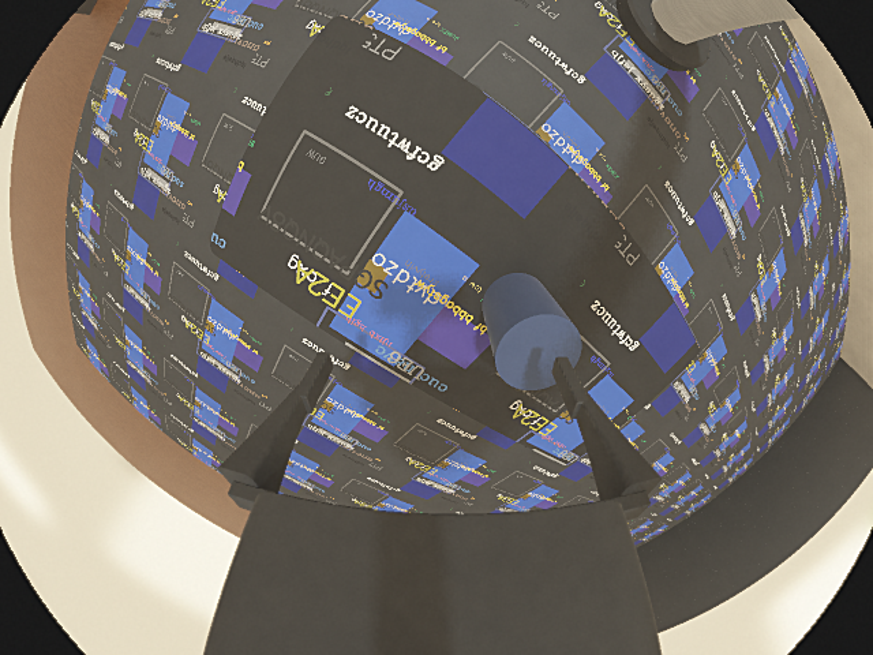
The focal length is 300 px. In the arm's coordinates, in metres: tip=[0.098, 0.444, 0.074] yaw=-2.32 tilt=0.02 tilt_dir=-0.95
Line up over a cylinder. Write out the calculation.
Cylinder: pixel (527, 332)
Where the gripper would land: (443, 285)
Error right in the image ≈ 0.047 m
Error up in the image ≈ 0.000 m
Image right, in the arm's axes = (cos(yaw), sin(yaw)) = (cos(-2.32), sin(-2.32)) = (-0.681, -0.732)
Image up, in the arm's axes = (-sin(yaw), cos(yaw)) = (0.732, -0.681)
Move = error right × image right + error up × image up = 0.047 × (-0.681, -0.732) + 0.000 × (0.732, -0.681) = (-0.032, -0.034) m
Goal = tip + move = (0.098, 0.444) + (-0.032, -0.034) = (0.066, 0.410) m
Distance to move = √((-0.032)² + (-0.034)²) = 0.047 m
Already lined up (within 0.02 m)? 0.047 ≥ 0.02, so no
